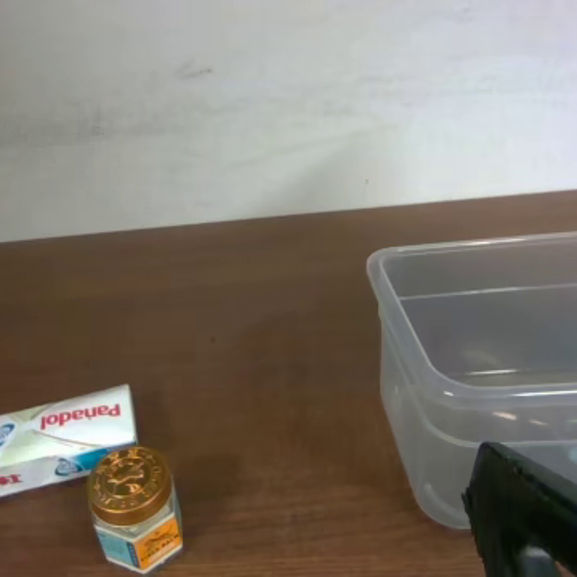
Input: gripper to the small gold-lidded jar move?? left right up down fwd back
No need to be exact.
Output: 42 millimeters left, 114 millimeters down, 103 millimeters forward
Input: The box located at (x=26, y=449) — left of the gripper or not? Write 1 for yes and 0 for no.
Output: 1
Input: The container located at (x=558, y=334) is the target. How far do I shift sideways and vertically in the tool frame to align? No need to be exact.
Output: 211 millimeters right, 96 millimeters down
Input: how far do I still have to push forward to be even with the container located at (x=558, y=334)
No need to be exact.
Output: 209 millimeters
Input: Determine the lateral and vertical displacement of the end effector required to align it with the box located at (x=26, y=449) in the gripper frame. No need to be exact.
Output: 112 millimeters left, 140 millimeters down
